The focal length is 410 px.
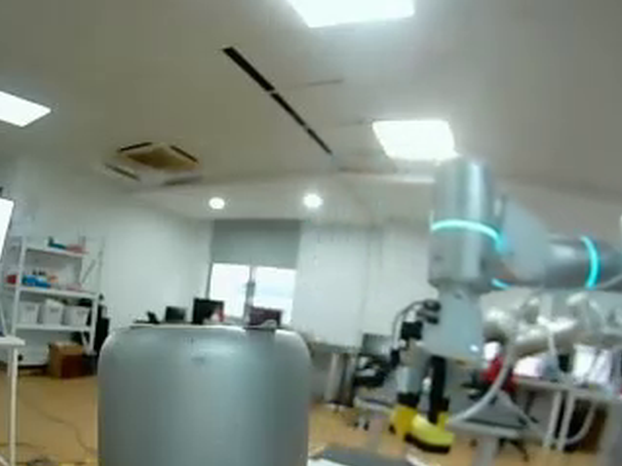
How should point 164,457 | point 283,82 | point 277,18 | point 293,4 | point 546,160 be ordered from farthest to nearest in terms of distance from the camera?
point 546,160 > point 283,82 > point 277,18 > point 293,4 > point 164,457

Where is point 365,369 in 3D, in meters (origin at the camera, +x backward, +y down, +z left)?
(-4.490, 1.503, -0.658)

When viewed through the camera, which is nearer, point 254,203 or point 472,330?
point 472,330

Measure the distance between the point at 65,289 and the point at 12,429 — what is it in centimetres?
302.1

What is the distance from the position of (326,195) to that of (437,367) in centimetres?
436.9

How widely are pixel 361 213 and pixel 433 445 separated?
489.0cm

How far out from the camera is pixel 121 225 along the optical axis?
510.2 centimetres

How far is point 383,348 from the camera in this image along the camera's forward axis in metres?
4.888

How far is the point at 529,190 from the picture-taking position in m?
3.731

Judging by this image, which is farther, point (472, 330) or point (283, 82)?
point (283, 82)

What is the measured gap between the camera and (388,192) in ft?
14.808

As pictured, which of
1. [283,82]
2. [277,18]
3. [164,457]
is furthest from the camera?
[283,82]

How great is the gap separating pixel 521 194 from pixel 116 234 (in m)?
4.856

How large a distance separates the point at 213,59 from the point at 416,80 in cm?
133.4

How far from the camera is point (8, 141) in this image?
11.597 feet

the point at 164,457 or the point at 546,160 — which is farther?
the point at 546,160

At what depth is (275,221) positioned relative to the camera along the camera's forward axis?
5.767 meters

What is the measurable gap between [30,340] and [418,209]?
4762 mm

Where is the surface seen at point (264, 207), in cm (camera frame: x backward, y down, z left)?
(-548.3, -33.8, 61.0)

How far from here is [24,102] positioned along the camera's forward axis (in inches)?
111.23

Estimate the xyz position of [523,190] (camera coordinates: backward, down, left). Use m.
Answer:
(-3.764, -0.522, -2.149)

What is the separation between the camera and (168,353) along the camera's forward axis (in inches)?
2.85

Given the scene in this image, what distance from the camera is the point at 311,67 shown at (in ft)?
8.633
